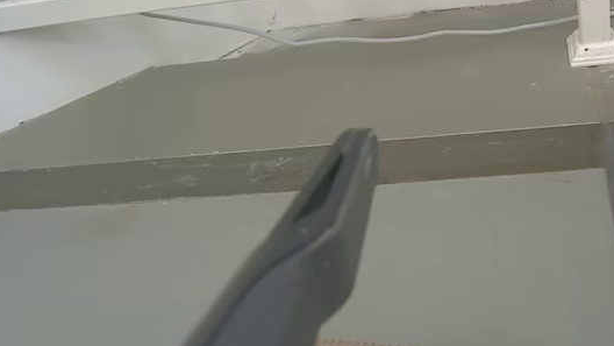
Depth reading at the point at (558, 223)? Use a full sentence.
The camera is separated from the point at (558, 223) by 61.1 cm.
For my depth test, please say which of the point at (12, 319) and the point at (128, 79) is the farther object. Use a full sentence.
Between the point at (12, 319) and the point at (128, 79), the object deeper in the scene is the point at (128, 79).
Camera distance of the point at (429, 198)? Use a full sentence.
Relative to the camera, the point at (429, 198) sits at a depth of 71.1 cm.
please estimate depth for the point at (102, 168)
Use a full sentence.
The scene depth at the point at (102, 168) is 88.1 cm.
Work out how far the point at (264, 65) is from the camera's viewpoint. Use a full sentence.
From the viewpoint of this photo, the point at (264, 65) is 95.4 cm away.
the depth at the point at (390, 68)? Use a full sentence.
The point at (390, 68) is at a depth of 83.3 cm.
